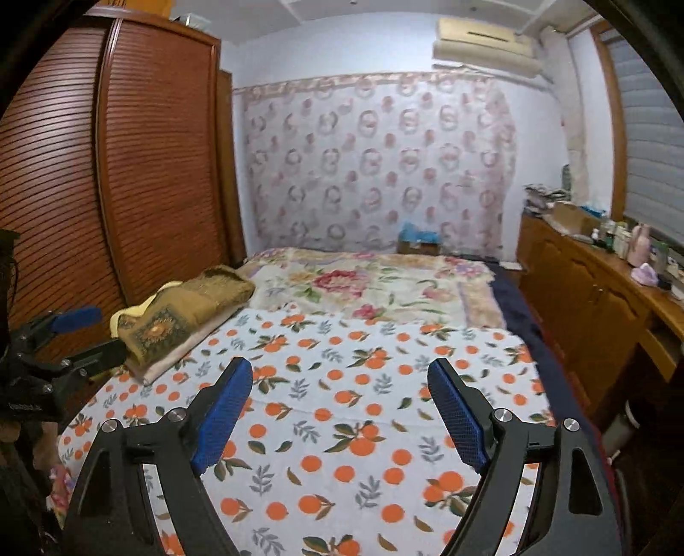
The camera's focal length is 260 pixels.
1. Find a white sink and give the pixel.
The camera can't see the white sink from here.
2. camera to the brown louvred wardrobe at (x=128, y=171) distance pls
~668 millimetres
